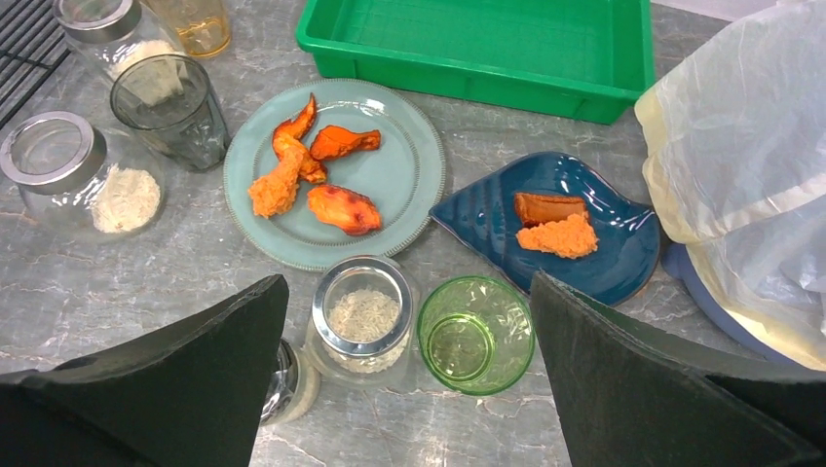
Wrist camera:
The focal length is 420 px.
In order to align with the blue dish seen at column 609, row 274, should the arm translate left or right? Right.
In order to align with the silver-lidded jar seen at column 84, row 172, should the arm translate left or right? Left.
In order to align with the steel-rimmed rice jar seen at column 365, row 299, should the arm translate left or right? Left.
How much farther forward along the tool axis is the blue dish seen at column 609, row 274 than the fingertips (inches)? Around 5.2in.
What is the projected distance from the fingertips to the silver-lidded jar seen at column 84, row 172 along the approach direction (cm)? Around 16.1cm.
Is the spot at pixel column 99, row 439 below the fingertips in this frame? Yes.
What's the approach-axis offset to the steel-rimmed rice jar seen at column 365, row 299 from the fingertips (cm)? Around 6.7cm.
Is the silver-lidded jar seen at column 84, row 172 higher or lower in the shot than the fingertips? Higher.
